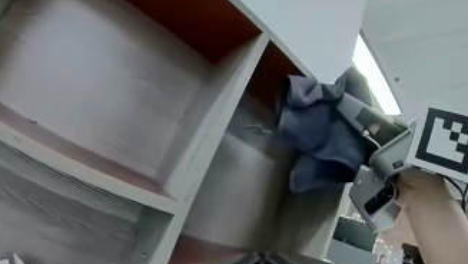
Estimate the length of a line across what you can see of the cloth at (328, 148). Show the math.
Real span ≈ 14.1 cm
Endpoints: (320, 84), (334, 184)
Span in the image = √((334 − 320)² + (184 − 84)²) = 101 px
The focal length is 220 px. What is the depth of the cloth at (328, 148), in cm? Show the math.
Distance = focal length × real span / span in the image = 220 × 14.1 / 101 = 30.7 cm
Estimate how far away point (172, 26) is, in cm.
26.9
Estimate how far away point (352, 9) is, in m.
0.613
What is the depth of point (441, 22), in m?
1.337
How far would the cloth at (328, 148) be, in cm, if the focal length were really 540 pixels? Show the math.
Distance = focal length × real span / span in the image = 540 × 14.1 / 101 = 75.4 cm
